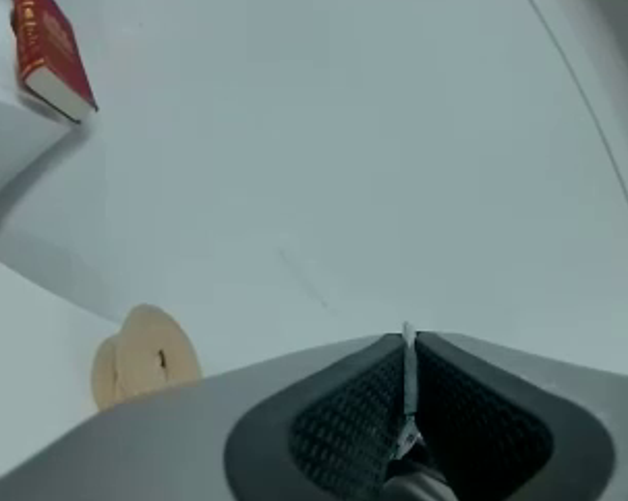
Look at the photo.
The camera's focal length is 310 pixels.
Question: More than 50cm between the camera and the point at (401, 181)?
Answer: yes

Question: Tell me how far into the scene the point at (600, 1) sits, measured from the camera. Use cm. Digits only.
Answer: 72.6

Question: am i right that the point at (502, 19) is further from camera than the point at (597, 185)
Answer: no

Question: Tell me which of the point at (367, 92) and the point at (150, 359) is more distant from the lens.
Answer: point at (367, 92)

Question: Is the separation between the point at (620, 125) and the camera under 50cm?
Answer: no

